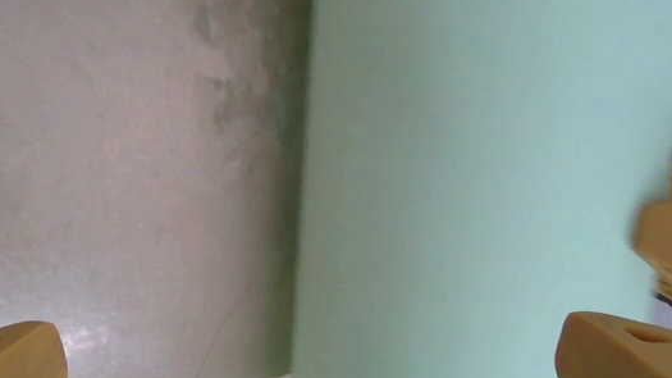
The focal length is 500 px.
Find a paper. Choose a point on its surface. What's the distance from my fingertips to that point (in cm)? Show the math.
Where the fingertips would meet: at (305, 338), depth: about 9.4 cm
Paper: at (506, 27), depth: about 13.9 cm
Ahead = object depth - fingertip depth = 13.9 - 9.4 = 4.5 cm
Right of the fingertips: about 5.7 cm
Down from the fingertips: about -7.0 cm
Straight-line distance = sqrt(ahead^2 + right^2 + down^2) = sqrt(4.5^2 + 5.7^2 + (-7.0)^2) = 10.1 cm
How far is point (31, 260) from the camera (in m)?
0.127
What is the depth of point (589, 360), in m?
0.084
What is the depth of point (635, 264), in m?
0.163
